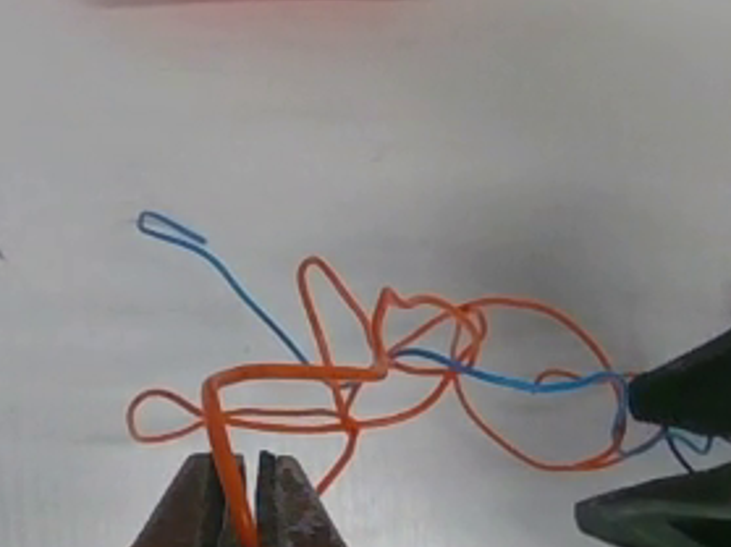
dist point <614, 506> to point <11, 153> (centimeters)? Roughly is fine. 22 cm
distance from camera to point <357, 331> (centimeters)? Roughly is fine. 39 cm
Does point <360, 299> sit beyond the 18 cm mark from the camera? yes
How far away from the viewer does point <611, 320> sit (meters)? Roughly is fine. 0.41 m
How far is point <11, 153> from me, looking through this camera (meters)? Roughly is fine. 0.38 m
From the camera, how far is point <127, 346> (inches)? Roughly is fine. 15 in
